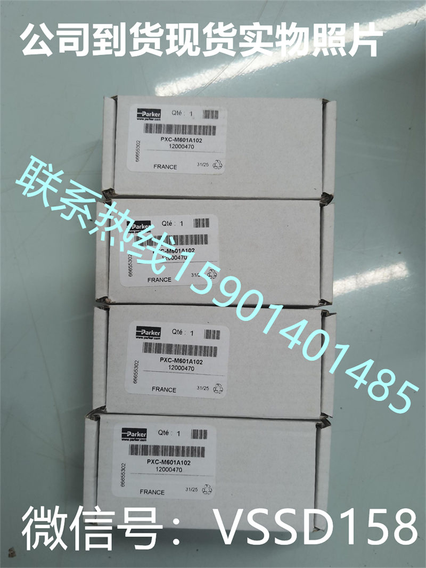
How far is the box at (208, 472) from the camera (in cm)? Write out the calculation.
Edges: (83, 467), (329, 477)
Real size: about 17.9 cm
Apparent size = sqrt((329 - 83)^2 + (477 - 467)^2) = 246 px
Focal length: about 440 px
Depth = focal length * real size / apparent size = 440 * 17.9 / 246 = 32.0 cm
